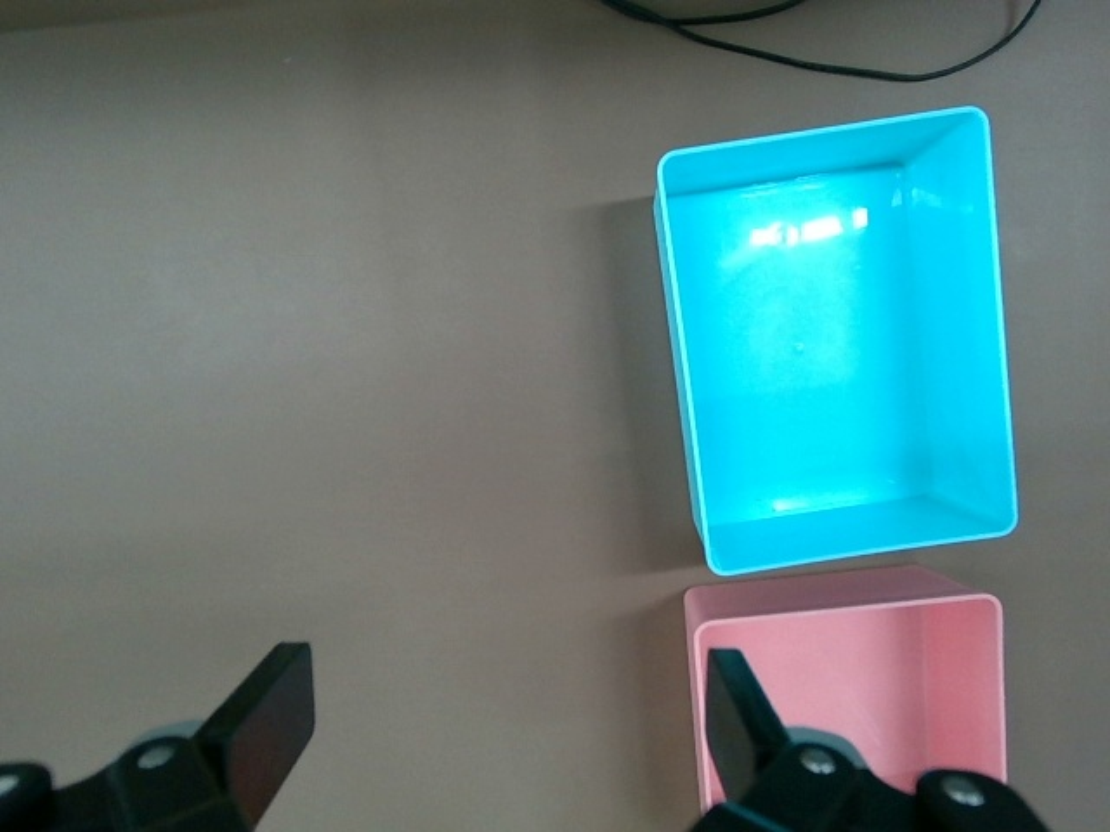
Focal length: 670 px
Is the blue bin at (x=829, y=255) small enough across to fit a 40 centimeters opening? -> yes
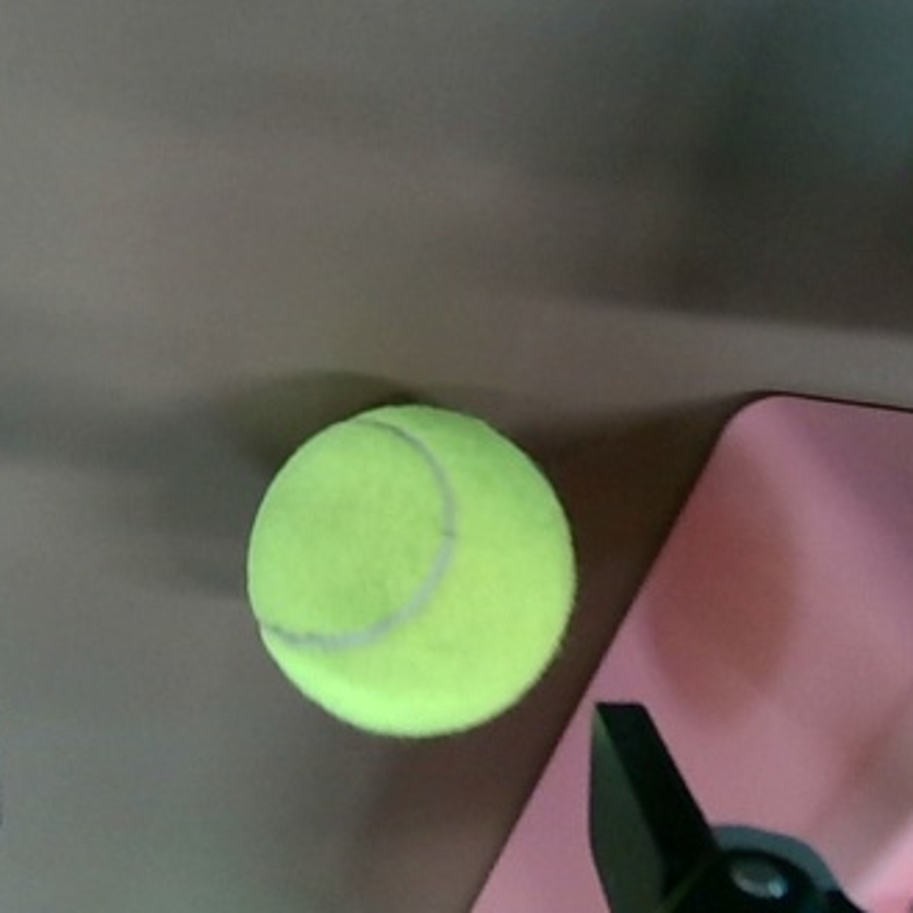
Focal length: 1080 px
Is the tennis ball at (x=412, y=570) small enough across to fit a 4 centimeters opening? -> no
